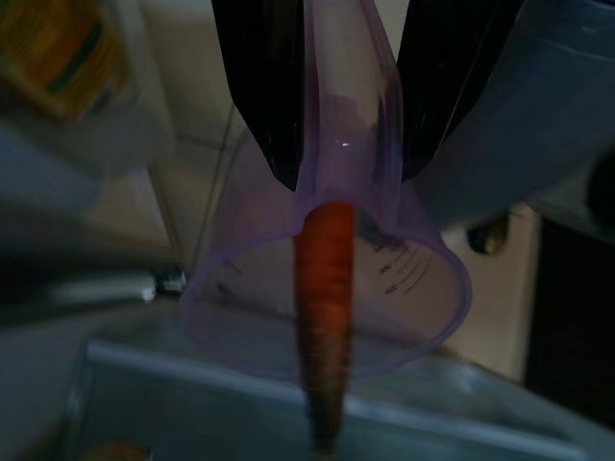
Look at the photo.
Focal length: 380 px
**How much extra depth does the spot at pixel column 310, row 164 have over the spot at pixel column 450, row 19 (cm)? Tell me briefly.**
My estimate is 2.2 centimetres.

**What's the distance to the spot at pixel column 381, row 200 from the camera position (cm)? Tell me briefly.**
Maybe 9.2 centimetres.

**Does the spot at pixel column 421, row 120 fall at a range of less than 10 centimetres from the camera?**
Yes.

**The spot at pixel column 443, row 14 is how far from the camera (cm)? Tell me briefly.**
Somewhere near 6.8 centimetres.

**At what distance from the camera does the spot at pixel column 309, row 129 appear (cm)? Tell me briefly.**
Somewhere near 9.0 centimetres.

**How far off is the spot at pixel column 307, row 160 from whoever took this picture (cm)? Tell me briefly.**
That's 8.9 centimetres.

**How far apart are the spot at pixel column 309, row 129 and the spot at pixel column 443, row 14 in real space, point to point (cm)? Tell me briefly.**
It's about 3.6 centimetres.

